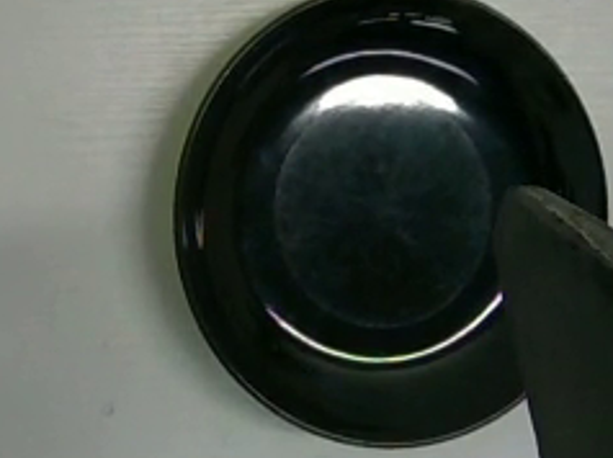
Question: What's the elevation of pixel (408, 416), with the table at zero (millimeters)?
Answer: 15

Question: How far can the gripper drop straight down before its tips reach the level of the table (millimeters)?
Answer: 175

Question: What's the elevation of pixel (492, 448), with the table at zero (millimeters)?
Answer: 0

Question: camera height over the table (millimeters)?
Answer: 323

